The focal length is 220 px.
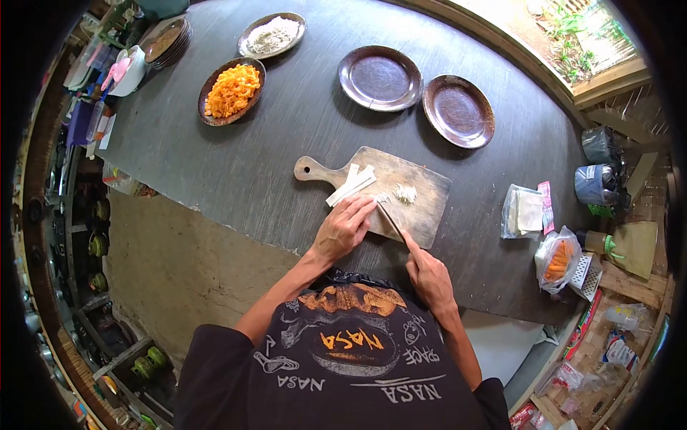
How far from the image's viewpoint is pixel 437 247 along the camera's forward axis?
46.1 centimetres

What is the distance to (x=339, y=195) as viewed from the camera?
0.428 m

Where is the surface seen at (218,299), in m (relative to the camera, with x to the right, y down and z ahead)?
(-1.043, 0.619, 1.485)

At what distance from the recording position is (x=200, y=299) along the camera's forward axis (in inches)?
58.54

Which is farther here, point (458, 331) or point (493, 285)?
point (493, 285)

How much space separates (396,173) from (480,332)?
624 mm

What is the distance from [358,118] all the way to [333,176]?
5.55 inches

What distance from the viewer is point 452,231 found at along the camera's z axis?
460mm

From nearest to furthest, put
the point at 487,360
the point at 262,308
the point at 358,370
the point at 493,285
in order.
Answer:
the point at 358,370
the point at 262,308
the point at 493,285
the point at 487,360

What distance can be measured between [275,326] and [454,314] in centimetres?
32.1

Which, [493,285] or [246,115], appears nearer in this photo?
[246,115]

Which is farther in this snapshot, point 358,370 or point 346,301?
point 346,301

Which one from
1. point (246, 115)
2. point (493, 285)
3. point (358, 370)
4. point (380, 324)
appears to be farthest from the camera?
point (493, 285)

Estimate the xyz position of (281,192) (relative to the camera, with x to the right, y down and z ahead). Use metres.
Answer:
(-0.136, -0.064, 0.443)

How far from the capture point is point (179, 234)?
148.6 centimetres

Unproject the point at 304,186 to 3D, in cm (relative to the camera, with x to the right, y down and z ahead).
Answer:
(-8.7, -7.7, 44.6)

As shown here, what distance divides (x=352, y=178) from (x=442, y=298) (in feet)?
0.955

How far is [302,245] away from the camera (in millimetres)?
455

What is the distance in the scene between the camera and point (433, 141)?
43.9cm

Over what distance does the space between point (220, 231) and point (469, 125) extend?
1.602m

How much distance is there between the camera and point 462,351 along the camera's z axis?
0.340 m

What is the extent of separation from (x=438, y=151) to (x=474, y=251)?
9.93 inches

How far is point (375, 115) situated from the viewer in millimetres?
431
